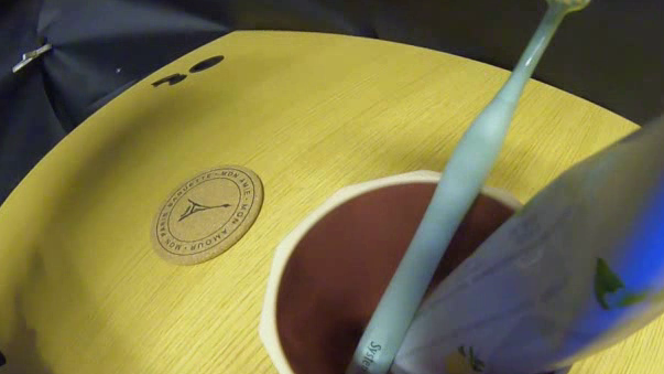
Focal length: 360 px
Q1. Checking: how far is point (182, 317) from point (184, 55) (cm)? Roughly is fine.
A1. About 60 centimeters apart.

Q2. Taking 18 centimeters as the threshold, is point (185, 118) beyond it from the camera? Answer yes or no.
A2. yes

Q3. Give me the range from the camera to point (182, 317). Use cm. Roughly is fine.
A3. About 18 centimeters.

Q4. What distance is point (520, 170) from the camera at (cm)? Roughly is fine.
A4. It's 21 centimeters away.

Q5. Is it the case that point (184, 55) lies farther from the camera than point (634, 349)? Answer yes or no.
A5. yes

